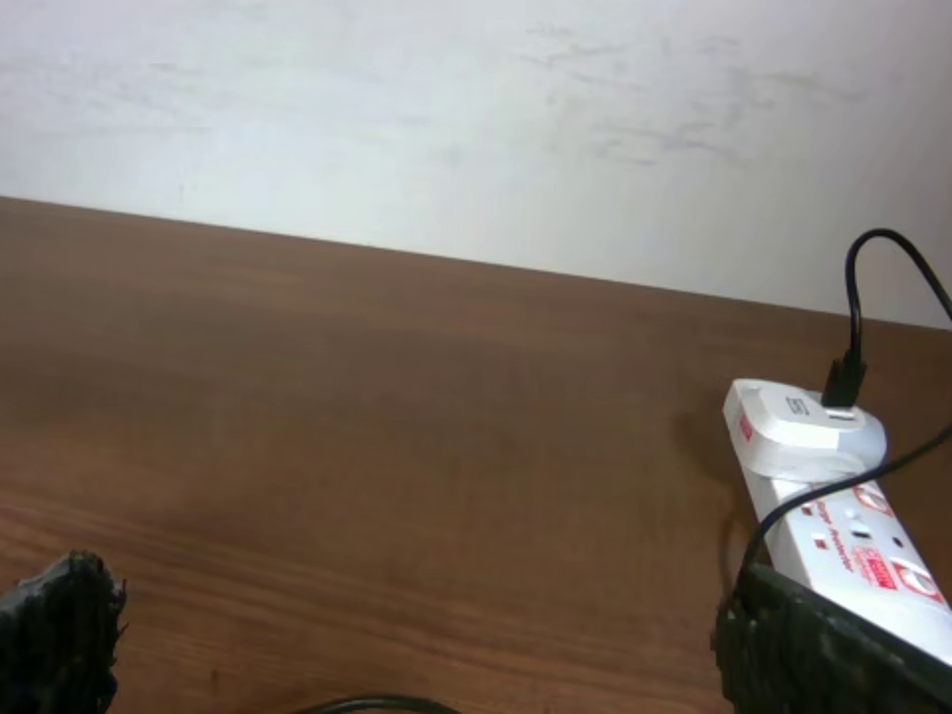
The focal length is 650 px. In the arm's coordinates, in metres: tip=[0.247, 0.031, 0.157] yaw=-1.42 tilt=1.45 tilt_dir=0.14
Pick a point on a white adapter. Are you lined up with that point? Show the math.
White adapter: at (808, 445)
Where the gripper would land if lowered vertically: below the image
Gap right in the image ≈ 0.207 m
Gap up in the image ≈ 0.200 m
Image right, in the arm's axes = (cos(yaw), sin(yaw)) = (cos(-1.42), sin(-1.42)) = (0.150, -0.989)
Image up, in the arm's axes = (-sin(yaw), cos(yaw)) = (0.989, 0.150)
Move = gap right * image right + gap up * image up = 0.207 * (0.150, -0.989) + 0.200 * (0.989, 0.150) = (0.229, -0.175) m
New position = tip + move = (0.247, 0.031) + (0.229, -0.175) = (0.476, -0.144) m
Length of the move = sqrt(0.229^2 + (-0.175)^2) = 0.288 m
Lined up (within 0.02 m)? 0.288 >= 0.02, so no
